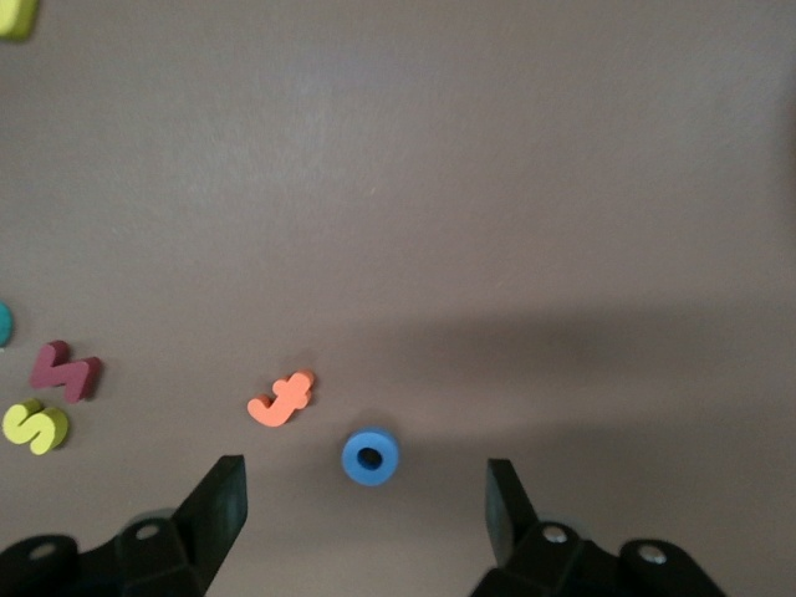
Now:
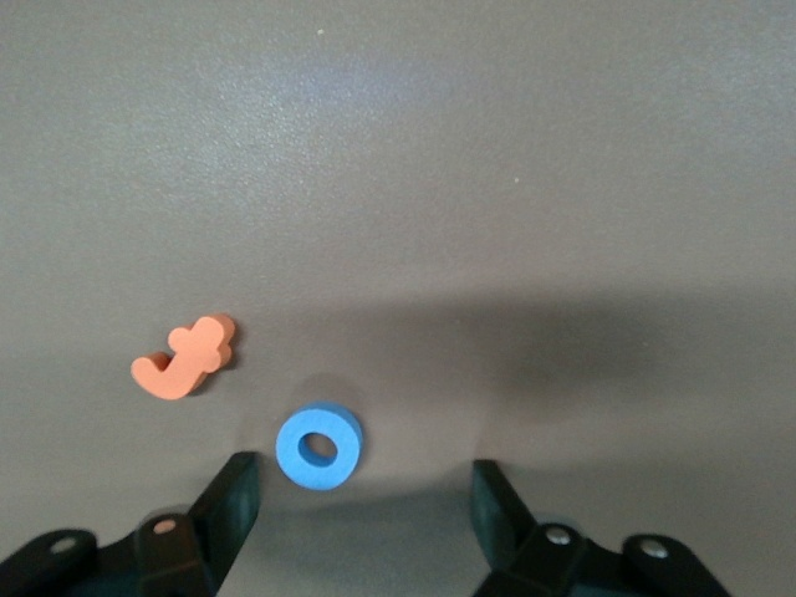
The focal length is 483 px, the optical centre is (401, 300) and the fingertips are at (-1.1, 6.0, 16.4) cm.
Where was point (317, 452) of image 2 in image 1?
[369, 460]
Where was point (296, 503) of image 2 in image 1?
[354, 495]
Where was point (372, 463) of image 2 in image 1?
[406, 466]
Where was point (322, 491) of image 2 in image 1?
[373, 486]
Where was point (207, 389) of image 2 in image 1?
[297, 420]
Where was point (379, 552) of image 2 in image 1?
[411, 526]
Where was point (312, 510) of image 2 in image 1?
[365, 500]
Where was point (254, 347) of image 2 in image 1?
[327, 391]
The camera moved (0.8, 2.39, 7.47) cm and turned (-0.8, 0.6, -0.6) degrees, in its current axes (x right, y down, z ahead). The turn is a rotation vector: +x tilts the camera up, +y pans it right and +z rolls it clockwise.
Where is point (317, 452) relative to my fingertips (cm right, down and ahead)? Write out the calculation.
Match in image 1: (369, 460)
Lens distortion: small
With the camera's turn undone = (369, 460) rotated by (0.8, -0.6, 0.6) degrees = (362, 452)
Shift in x = 362 - 317 = 45 px
Pixels from centre = 362 - 401 = -39 px
Depth = (focal length * move right - pixels from centre * move ahead) / shift = (483 * 0.8 - (-39) * 7.47) / 45 = (386.4 - (-291.33)) / 45 = 677.73 / 45 = 15.1 cm
Right of the camera = (x - centre x) * depth / focal length = (317 - 401) * 15.1 / 483 = -2.6 cm
Down from the camera = (y - centre y) * depth / focal length = (452 - 300) * 15.1 / 483 = 4.8 cm
Offset = (right, down, depth) - fingertips = (-2.6, 4.8, 15.1) - (-1.1, 6.0, 16.4) = (-1.5, -1.2, -1.3) cm
Between the fingers? maybe
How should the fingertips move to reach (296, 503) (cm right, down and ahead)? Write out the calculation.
Match in image 1: (354, 495)
Lens distortion: small
With the camera's turn undone = (354, 495) rotated by (0.8, -0.6, 0.6) degrees = (347, 487)
Shift in x = 347 - 296 = 51 px
Pixels from centre = 347 - 401 = -54 px
Depth = (focal length * move right - pixels from centre * move ahead) / shift = (483 * 0.8 - (-54) * 7.47) / 51 = (386.4 - (-403.38)) / 51 = 789.78 / 51 = 15.5 cm
Right of the camera = (x - centre x) * depth / focal length = (296 - 401) * 15.5 / 483 = -3.4 cm
Down from the camera = (y - centre y) * depth / focal length = (503 - 300) * 15.5 / 483 = 6.5 cm
Offset = (right, down, depth) - fingertips = (-3.4, 6.5, 15.5) - (-1.1, 6.0, 16.4) = (-2.3, 0.5, -0.9) cm
Between the fingers? maybe
